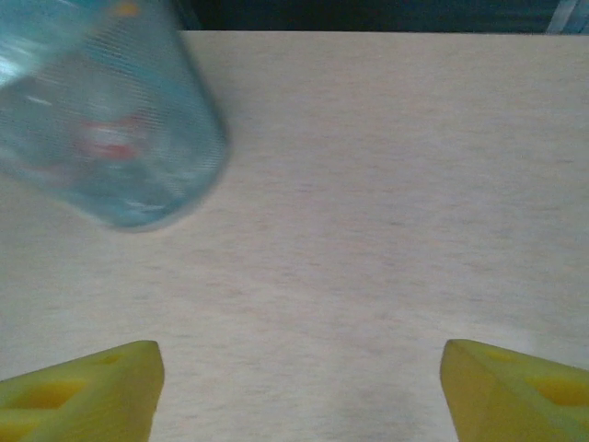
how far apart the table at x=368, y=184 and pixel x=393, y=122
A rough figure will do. 88 mm
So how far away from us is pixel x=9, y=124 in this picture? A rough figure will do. 259 mm
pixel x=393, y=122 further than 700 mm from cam No
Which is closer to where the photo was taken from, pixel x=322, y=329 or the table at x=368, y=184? Pixel x=322, y=329
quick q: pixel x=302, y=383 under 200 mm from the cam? No
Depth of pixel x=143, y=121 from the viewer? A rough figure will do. 312 mm
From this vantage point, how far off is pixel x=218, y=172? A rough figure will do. 444 mm
